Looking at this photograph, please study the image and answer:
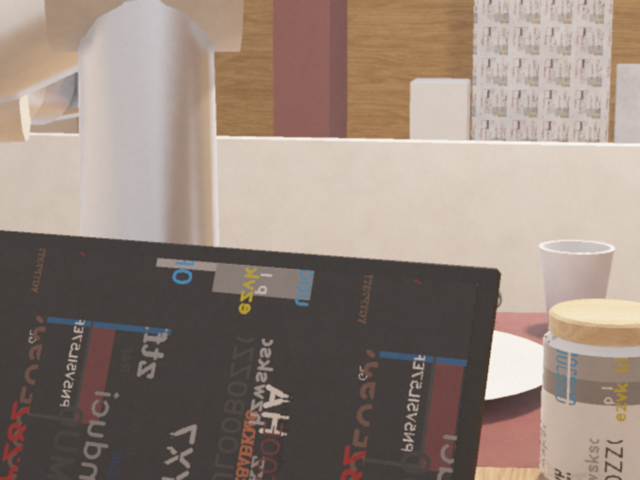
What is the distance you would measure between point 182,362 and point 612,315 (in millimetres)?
319

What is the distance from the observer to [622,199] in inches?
62.95

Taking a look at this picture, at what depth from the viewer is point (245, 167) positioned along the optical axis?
1.67 meters

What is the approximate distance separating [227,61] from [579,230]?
3197 mm

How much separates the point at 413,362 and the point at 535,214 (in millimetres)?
989

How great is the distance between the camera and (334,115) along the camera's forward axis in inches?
144.41

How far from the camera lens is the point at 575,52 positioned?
3.48 metres

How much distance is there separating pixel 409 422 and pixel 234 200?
1.05 m

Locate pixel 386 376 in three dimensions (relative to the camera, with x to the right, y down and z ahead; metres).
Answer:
(0.032, 0.066, 0.660)

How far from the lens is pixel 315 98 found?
3588 millimetres

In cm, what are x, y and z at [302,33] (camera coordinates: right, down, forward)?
(-4.5, -53.6, 356.4)

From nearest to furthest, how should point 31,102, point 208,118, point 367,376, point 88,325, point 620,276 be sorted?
point 367,376 → point 88,325 → point 208,118 → point 31,102 → point 620,276

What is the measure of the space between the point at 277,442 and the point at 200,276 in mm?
97

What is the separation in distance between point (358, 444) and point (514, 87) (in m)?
2.94

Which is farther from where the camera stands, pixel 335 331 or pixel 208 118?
pixel 208 118

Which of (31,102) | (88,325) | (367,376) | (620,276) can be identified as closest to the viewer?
(367,376)

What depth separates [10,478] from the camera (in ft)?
2.35

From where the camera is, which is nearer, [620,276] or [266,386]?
[266,386]

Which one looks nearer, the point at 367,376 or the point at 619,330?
the point at 367,376

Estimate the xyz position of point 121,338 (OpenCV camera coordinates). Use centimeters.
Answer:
(-10.3, 5.1, 71.5)

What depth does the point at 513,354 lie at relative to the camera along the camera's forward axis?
3.893 ft

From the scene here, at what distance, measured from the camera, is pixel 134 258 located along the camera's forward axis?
724 mm

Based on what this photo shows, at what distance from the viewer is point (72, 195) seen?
171.2cm
